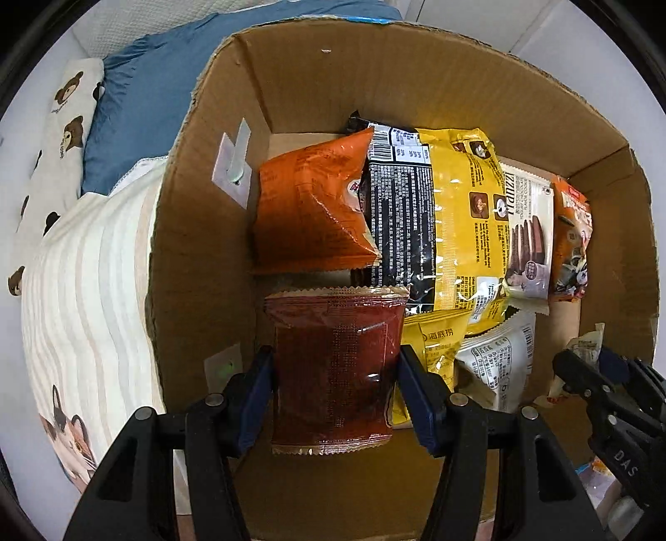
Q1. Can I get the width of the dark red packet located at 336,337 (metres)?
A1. 0.051 metres.

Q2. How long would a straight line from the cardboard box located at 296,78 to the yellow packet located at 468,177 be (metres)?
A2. 0.129 metres.

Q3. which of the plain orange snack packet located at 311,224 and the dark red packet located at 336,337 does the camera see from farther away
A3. The plain orange snack packet.

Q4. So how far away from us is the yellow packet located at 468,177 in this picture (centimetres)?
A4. 14.3 centimetres.

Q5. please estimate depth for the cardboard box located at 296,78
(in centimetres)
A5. 12.1 centimetres.

